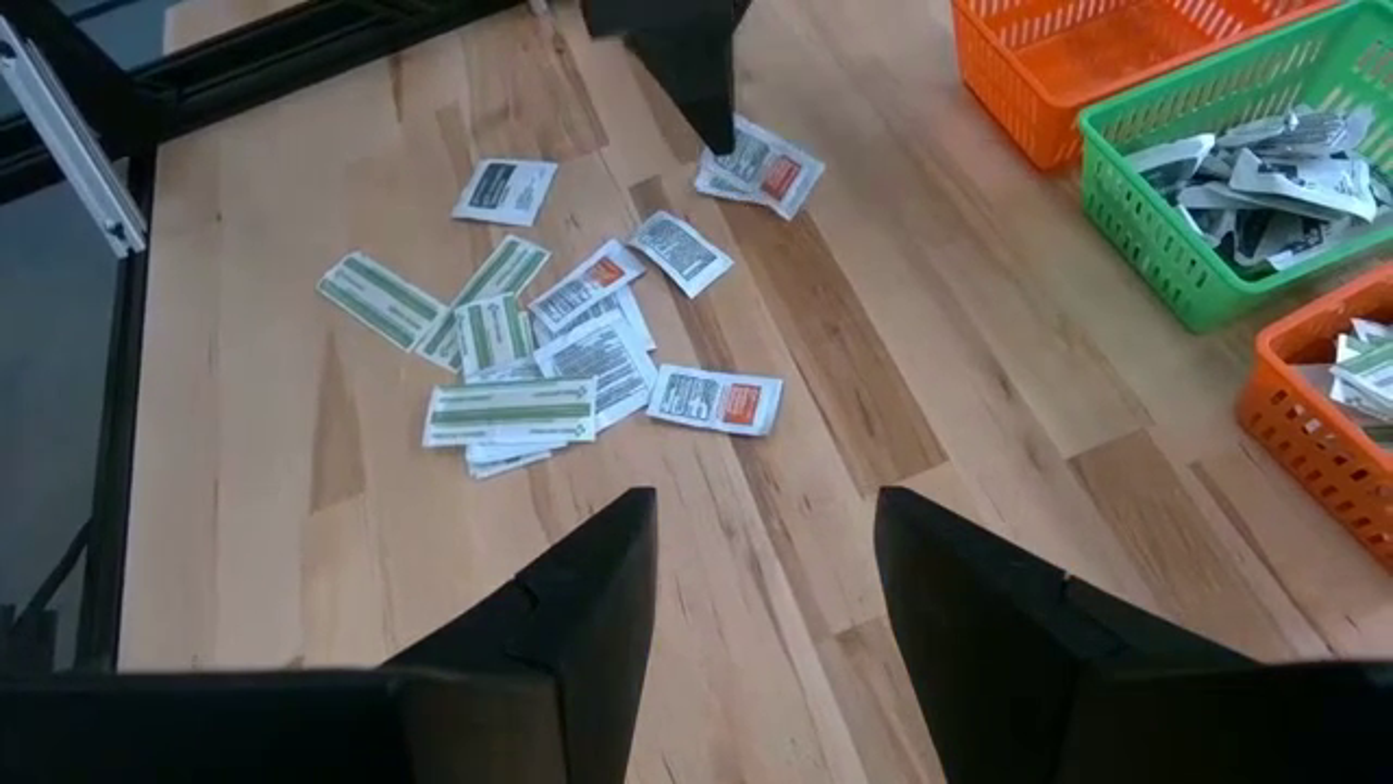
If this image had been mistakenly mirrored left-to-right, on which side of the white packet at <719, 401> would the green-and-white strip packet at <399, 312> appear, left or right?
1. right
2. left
1
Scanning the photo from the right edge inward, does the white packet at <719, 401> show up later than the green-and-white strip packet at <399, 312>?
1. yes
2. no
2
